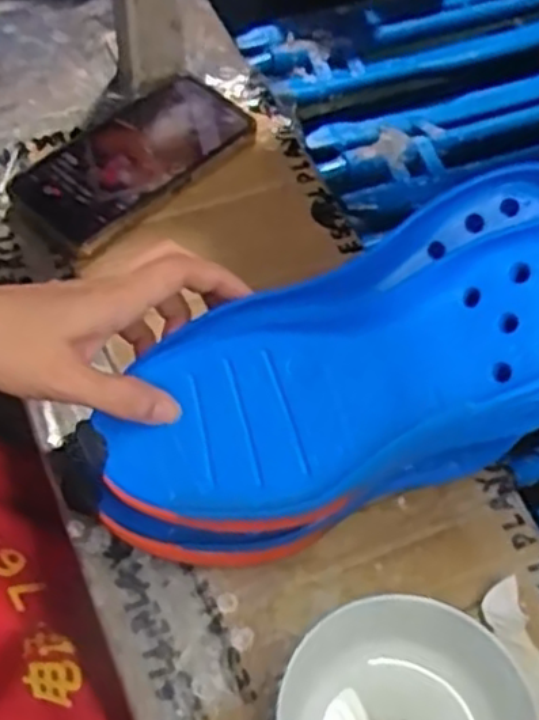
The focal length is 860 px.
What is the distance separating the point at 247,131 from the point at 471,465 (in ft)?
0.961

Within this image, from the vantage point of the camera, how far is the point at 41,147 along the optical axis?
621mm

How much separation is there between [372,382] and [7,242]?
0.976ft

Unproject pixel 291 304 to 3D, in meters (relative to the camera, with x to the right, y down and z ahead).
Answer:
(0.011, -0.026, 0.424)

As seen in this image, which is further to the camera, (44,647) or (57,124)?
(57,124)

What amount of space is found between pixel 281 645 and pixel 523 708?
0.398 ft

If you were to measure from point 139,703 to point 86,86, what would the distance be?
0.453m

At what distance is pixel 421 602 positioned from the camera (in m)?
0.376

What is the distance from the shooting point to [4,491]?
56.5 cm

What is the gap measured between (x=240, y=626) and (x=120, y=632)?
61mm

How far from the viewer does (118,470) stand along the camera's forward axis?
0.404 metres

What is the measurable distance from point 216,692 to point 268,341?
17.4 cm

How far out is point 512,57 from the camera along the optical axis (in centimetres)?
80.1

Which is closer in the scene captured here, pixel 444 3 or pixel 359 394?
pixel 359 394

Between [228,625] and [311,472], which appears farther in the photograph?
[228,625]

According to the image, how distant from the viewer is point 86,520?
0.463 metres

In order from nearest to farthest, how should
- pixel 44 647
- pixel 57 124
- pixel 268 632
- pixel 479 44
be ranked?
pixel 268 632
pixel 44 647
pixel 57 124
pixel 479 44

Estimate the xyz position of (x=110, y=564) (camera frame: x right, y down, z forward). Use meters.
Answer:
(-0.084, 0.108, 0.451)

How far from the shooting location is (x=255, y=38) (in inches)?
30.44

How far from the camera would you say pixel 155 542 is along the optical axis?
427mm

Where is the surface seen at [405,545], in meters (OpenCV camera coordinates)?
(0.073, 0.100, 0.456)

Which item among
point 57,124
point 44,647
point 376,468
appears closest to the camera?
point 376,468

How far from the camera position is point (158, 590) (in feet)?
1.454
